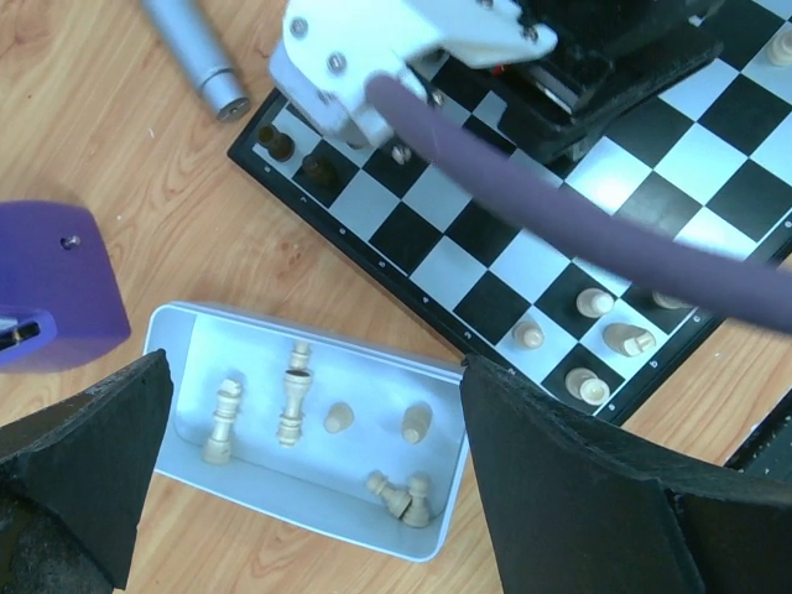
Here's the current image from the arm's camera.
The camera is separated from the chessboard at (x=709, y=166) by 278 mm.
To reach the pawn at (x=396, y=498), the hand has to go right.
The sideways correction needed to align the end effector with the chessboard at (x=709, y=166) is 205 mm right.
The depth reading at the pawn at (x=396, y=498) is 322 mm.
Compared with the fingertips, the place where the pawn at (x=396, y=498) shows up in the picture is lower.
